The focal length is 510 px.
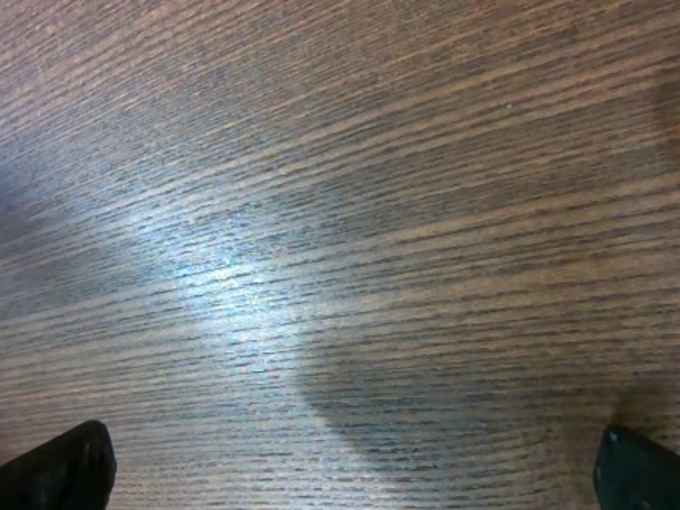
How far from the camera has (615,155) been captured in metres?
0.10

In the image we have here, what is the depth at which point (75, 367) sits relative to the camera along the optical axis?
0.16 m

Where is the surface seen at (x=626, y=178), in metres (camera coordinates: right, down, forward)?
(0.055, -0.015, 0.094)

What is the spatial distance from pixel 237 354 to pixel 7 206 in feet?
0.32

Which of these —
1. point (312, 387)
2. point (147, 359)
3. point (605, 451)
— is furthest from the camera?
point (147, 359)

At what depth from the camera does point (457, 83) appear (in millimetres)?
106

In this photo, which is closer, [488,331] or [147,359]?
[488,331]

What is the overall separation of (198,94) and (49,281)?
7.9 centimetres

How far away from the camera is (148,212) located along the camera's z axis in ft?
0.47

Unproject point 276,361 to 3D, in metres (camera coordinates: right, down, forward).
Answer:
(-0.016, 0.027, 0.128)

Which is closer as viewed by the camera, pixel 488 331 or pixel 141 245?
pixel 488 331

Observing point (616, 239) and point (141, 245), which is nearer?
point (616, 239)

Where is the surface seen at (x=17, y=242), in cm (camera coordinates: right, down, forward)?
(-10.3, -0.4, 16.5)

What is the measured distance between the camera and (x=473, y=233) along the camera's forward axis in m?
0.11

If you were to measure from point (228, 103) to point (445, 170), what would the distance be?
2.31 inches

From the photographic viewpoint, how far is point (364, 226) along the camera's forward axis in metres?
0.12

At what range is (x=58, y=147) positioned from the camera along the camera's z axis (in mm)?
155

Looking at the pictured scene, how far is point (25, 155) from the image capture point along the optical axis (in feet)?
0.53

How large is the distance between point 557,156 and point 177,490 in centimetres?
13.2

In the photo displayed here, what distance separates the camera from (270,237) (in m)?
0.13

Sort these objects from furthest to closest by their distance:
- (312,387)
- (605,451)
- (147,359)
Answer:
(147,359)
(312,387)
(605,451)

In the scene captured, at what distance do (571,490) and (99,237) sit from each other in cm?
13.9

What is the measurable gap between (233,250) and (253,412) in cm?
4.2
